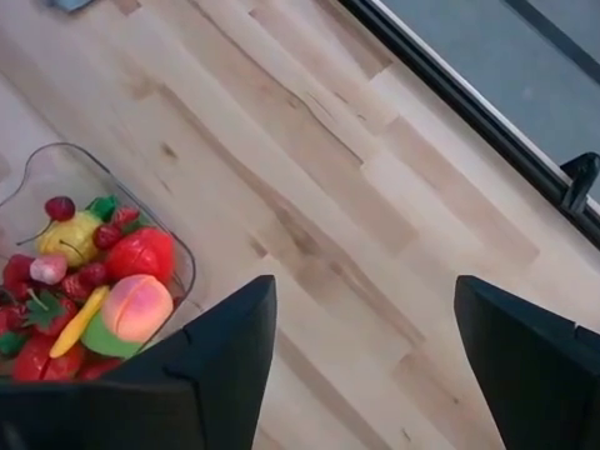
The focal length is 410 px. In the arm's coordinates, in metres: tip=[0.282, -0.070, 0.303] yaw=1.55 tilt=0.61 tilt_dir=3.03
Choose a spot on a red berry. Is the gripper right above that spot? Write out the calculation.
Red berry: at (60, 206)
Where the gripper would land: (329, 318)
Error right in the image ≈ -0.241 m
Error up in the image ≈ 0.093 m
Image right, in the arm's axes = (cos(yaw), sin(yaw)) = (cos(1.55), sin(1.55)) = (0.021, 1.000)
Image up, in the arm's axes = (-sin(yaw), cos(yaw)) = (-1.000, 0.021)
Move = error right × image right + error up × image up = -0.241 × (0.021, 1.000) + 0.093 × (-1.000, 0.021) = (-0.098, -0.239) m
New position = tip + move = (0.282, -0.070) + (-0.098, -0.239) = (0.184, -0.309) m
Distance to move = √((-0.098)² + (-0.239)²) = 0.258 m
Lined up (within 0.02 m)? 0.258 ≥ 0.02, so no
